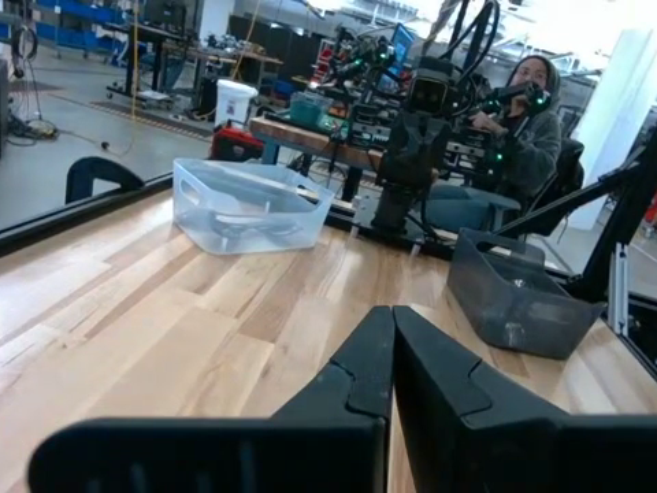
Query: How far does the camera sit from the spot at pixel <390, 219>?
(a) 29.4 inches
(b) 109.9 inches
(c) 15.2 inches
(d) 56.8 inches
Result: (a)
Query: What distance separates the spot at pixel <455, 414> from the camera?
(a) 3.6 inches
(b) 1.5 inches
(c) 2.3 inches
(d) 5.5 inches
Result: (c)
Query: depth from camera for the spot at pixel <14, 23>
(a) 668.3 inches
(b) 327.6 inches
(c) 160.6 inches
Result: (c)
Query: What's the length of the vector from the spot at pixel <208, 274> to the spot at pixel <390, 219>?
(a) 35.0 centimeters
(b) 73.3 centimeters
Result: (a)
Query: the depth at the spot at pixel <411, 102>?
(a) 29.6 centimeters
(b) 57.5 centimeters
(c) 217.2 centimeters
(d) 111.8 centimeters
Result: (b)
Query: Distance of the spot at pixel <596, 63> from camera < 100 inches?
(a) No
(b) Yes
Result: (a)
